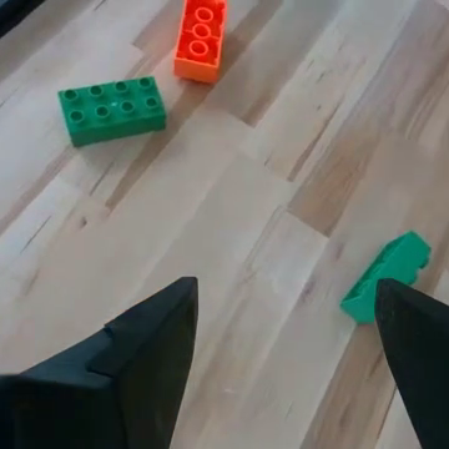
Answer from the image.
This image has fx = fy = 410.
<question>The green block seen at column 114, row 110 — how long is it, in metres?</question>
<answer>0.063m.</answer>
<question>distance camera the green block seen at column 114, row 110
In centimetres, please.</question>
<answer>26.9cm.</answer>
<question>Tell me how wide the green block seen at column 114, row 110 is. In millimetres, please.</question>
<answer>36mm.</answer>
